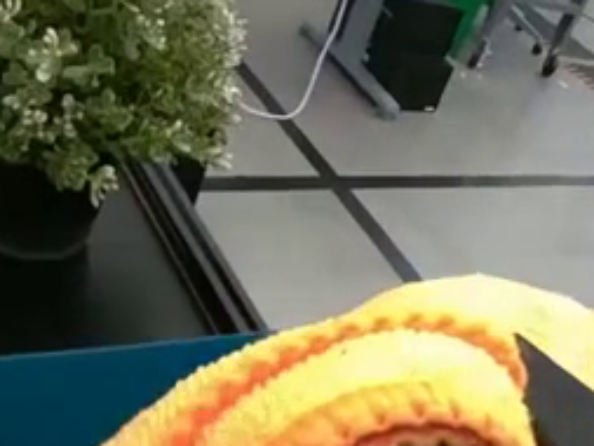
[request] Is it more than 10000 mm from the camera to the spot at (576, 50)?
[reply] No
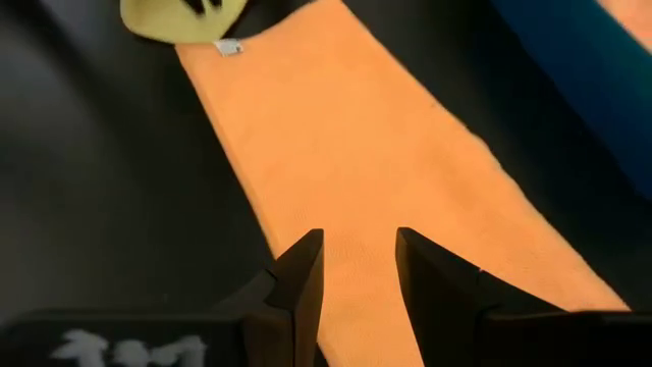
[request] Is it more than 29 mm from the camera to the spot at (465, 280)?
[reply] Yes
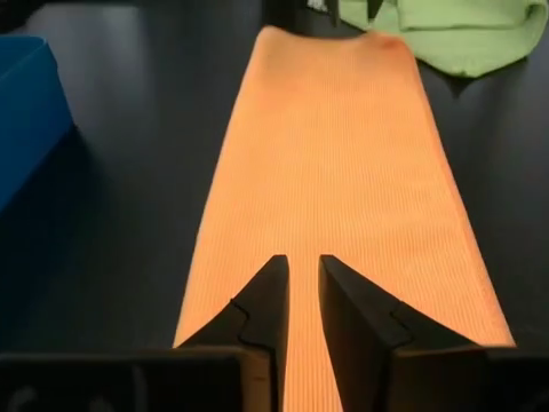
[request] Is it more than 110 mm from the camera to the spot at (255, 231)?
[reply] Yes
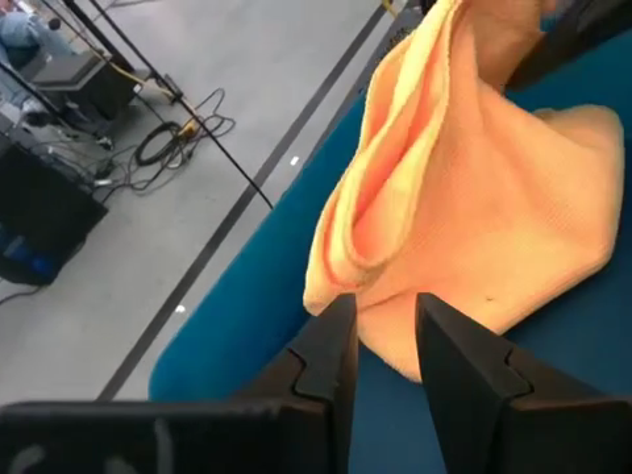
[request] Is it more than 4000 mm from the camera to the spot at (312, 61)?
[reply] No
